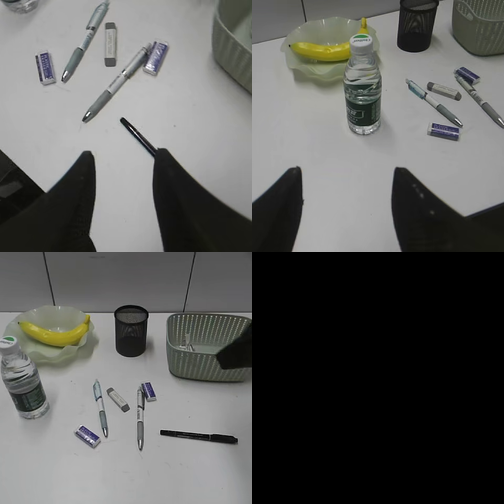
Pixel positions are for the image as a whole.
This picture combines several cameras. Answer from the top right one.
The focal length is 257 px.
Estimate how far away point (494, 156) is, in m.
0.391
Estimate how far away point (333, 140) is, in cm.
43.9
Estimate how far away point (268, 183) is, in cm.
39.4
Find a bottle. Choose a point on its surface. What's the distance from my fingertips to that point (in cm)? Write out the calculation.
Where the fingertips would meet: pixel (346, 192), depth ≈ 12.0 cm
Bottle: pixel (363, 89), depth ≈ 35.8 cm
Ahead = object depth - fingertip depth = 35.8 - 12.0 = 23.8 cm
Right of the fingertips ≈ 2.9 cm
Down from the fingertips ≈ -7.2 cm
Total distance = √(ahead² + right² + down²) = √(23.8² + 2.9² + (-7.2)²) = 25.0 cm
